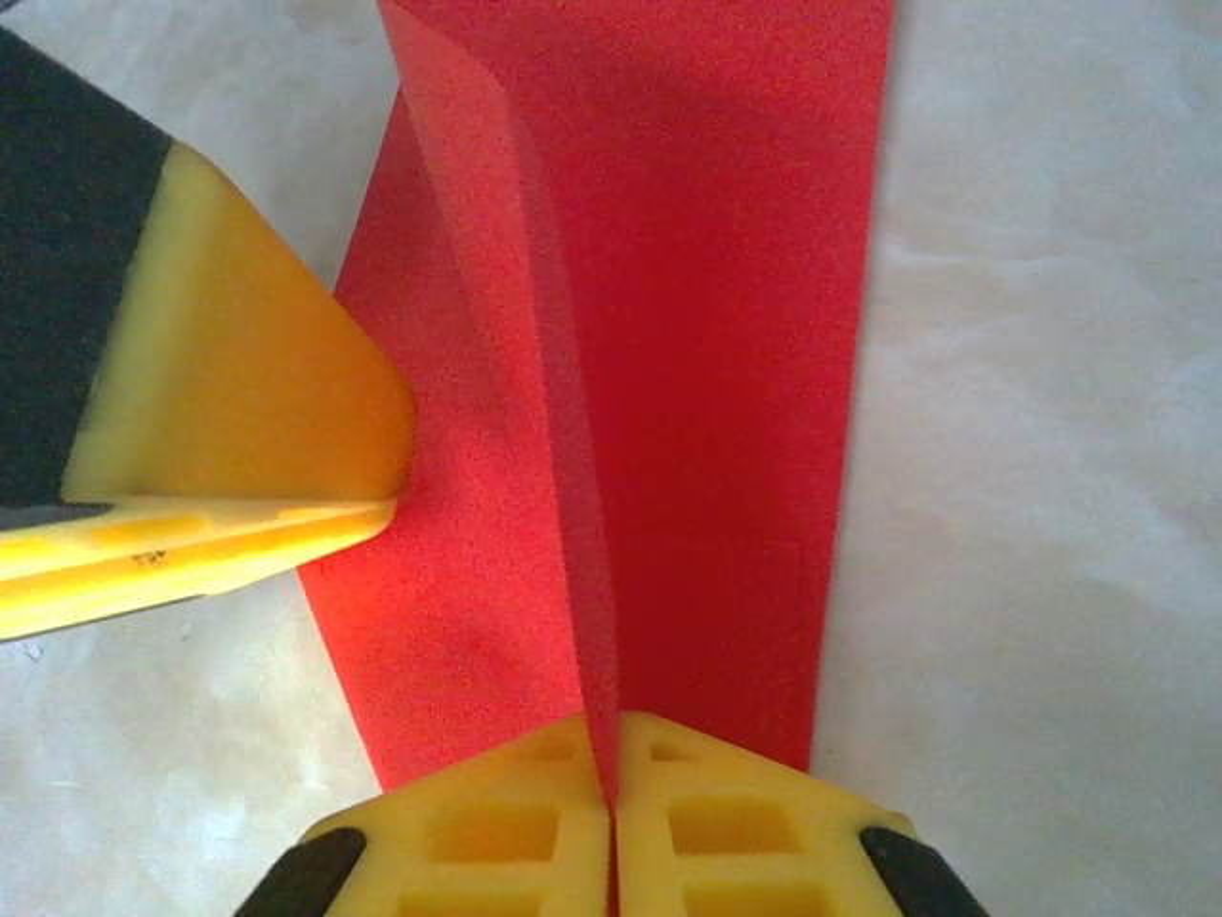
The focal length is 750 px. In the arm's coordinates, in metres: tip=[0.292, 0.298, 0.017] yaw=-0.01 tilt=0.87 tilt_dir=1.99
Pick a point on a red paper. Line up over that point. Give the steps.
Red paper: at (669, 157)
Spot straight below the gripper: (635, 748)
Gap right in the picture ≈ 0.010 m
Gap up in the picture ≈ 0.086 m
Picture right, in the arm's axes = (cos(yaw), sin(yaw)) = (cos(-0.01), sin(-0.01)) = (1.000, -0.010)
Picture up, in the arm's axes = (-sin(yaw), cos(yaw)) = (0.010, 1.000)
Move = gap right × picture right + gap up × picture up = 0.010 × (1.000, -0.010) + 0.086 × (0.010, 1.000) = (0.011, 0.086) m
Goal = tip + move = (0.292, 0.298) + (0.011, 0.086) = (0.303, 0.384) m
Length of the move = √(0.011² + 0.086²) = 0.087 m
Lined up to begin with (within 0.02 m)? 0.087 ≥ 0.02, so no
